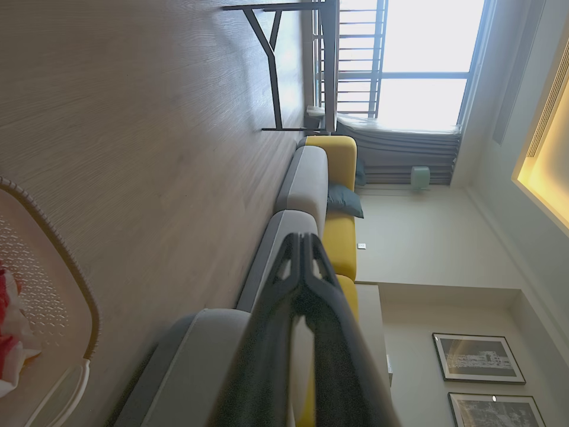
distant one of the spot at (x=253, y=276), the spot at (x=408, y=60) = The spot at (x=408, y=60)
the spot at (x=454, y=357)-to-spot at (x=512, y=131) depth gap = 70 centimetres
distance camera to the spot at (x=50, y=255) = 39 centimetres
the spot at (x=460, y=335) ↔ the spot at (x=50, y=255) distance = 264 centimetres
the spot at (x=460, y=335) depth from viewpoint = 219 centimetres
